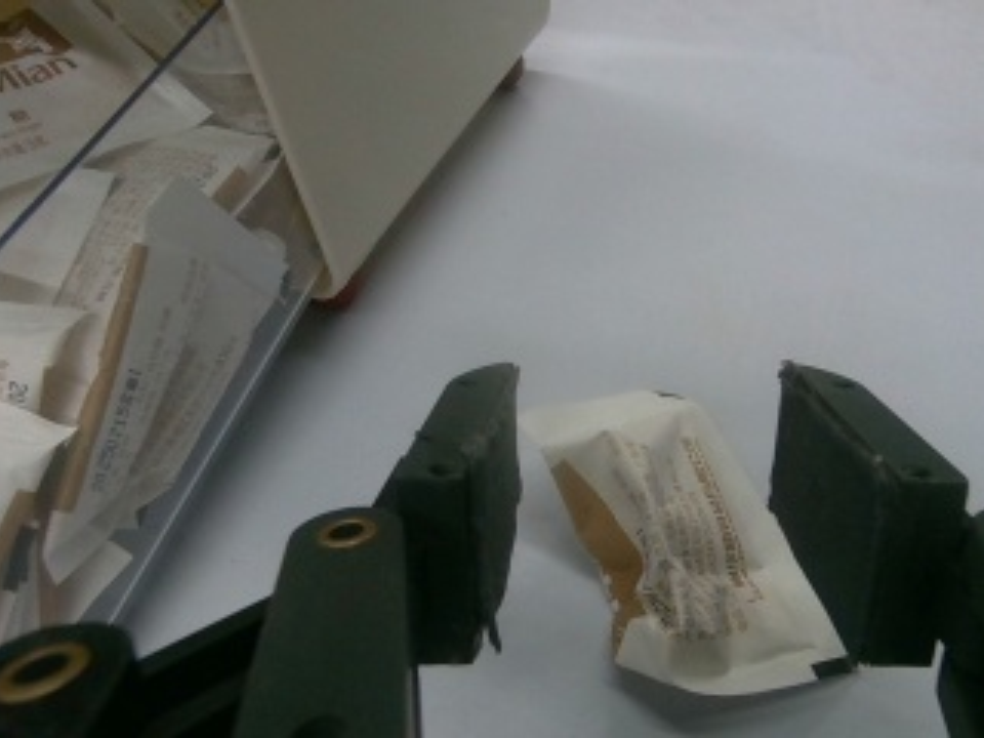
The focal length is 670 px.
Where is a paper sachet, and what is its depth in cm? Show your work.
Pixel: (724, 631)
Opposite edges: (623, 393), (745, 692)
Size in pixels = √((745 - 623)² + (692 - 393)²) = 323 px
Actual size ≈ 6.0 cm
Distance from the camera = focal length · actual size / size in pixels = 670 · 6.0 / 323 = 12.4 cm
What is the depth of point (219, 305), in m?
0.12
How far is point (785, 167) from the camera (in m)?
0.22
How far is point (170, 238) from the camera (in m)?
0.11
